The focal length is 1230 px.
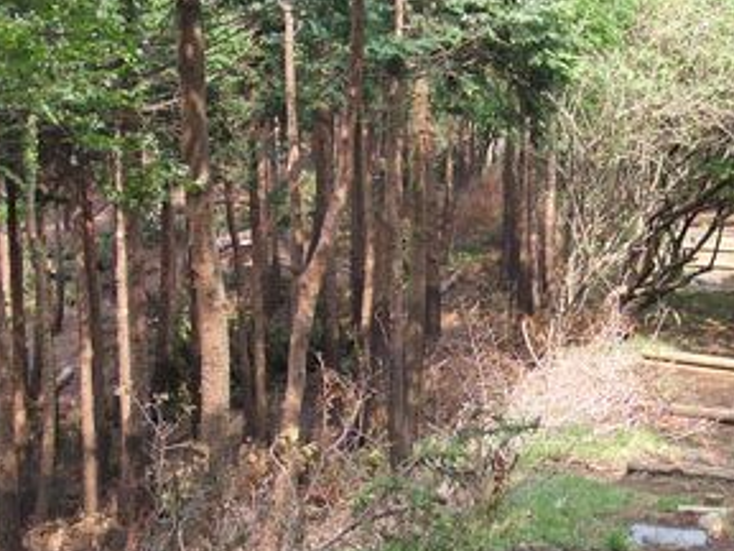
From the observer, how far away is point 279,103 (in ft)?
77.1

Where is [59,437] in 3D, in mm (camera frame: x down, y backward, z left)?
(3984, -30568, 7522)

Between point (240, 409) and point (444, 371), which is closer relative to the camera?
point (444, 371)

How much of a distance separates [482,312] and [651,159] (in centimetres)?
979

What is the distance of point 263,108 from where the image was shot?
23949 mm

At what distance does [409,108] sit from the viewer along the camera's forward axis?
19.4 m

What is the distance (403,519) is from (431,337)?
1570cm

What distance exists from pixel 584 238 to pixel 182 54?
7.58 metres

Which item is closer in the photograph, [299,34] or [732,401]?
[732,401]

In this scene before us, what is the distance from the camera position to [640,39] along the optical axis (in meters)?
18.5

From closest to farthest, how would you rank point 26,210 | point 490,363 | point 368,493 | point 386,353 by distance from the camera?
point 368,493 < point 490,363 < point 386,353 < point 26,210

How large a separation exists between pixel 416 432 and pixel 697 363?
4375mm

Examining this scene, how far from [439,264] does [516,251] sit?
1775 millimetres

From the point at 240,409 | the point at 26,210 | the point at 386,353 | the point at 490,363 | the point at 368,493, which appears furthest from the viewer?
the point at 240,409

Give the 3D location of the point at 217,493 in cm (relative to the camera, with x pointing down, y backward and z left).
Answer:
(173, -982, 118)

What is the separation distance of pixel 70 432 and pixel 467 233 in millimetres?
15760

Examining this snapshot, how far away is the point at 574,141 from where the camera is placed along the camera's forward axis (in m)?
18.7

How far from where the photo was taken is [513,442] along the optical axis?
11348 millimetres

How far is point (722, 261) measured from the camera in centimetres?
2973

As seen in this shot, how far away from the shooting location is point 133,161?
34.5 ft

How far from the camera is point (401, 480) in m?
8.34

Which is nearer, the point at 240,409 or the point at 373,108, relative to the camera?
the point at 373,108

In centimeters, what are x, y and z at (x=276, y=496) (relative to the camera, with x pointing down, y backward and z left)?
(155, -866, 63)
